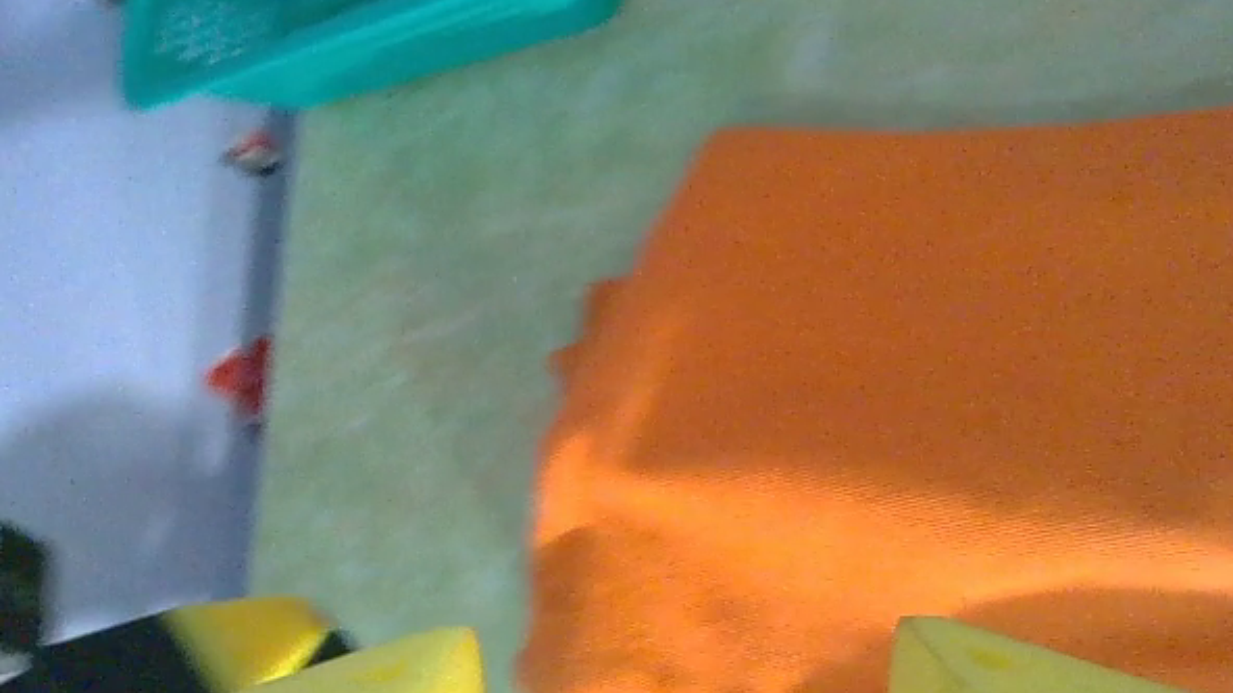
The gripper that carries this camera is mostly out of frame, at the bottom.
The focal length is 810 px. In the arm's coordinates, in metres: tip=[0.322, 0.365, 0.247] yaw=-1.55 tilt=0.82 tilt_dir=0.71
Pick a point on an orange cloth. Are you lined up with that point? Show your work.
Orange cloth: at (996, 379)
Spot straight below the gripper: (1023, 546)
Offset right in the image ≈ -0.006 m
Offset up in the image ≈ 0.050 m
Image right, in the arm's axes = (cos(yaw), sin(yaw)) = (cos(-1.55), sin(-1.55)) = (0.021, -1.000)
Image up, in the arm's axes = (-sin(yaw), cos(yaw)) = (1.000, 0.021)
Move = offset right × image right + offset up × image up = -0.006 × (0.021, -1.000) + 0.050 × (1.000, 0.021) = (0.050, 0.007) m
Target = tip + move = (0.322, 0.365) + (0.050, 0.007) = (0.372, 0.372) m
Length of the move = √(0.050² + 0.007²) = 0.050 m
Lined up (within 0.02 m)? 0.050 ≥ 0.02, so no
